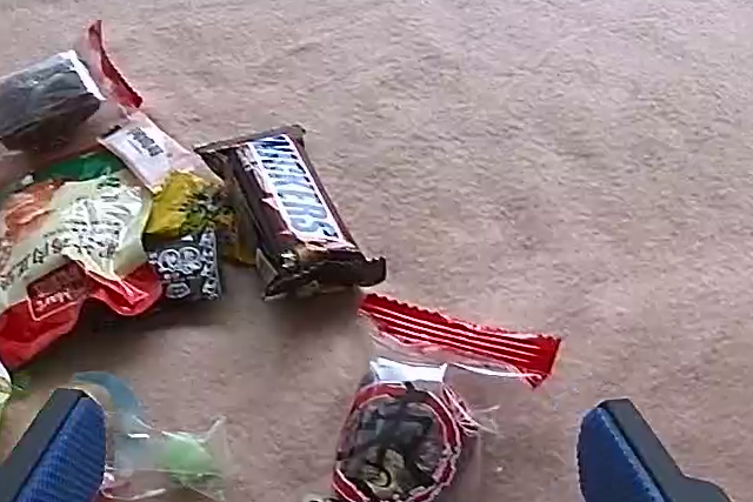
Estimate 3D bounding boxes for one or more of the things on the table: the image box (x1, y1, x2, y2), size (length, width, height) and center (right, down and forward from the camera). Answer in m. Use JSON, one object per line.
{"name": "brown chocolate bar", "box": [199, 126, 386, 297], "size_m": [0.063, 0.033, 0.021], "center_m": [-0.027, -0.009, 0.231]}

